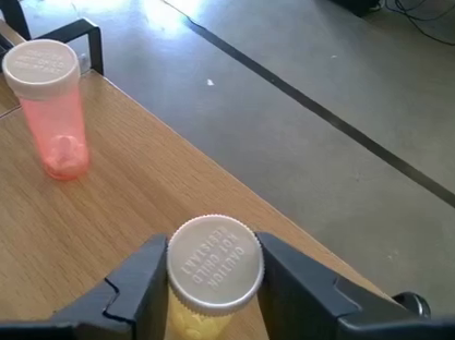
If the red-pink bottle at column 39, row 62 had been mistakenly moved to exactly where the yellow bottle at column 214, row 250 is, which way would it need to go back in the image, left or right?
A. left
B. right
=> A
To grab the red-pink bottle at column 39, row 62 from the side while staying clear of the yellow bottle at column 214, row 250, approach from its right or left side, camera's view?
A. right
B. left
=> B
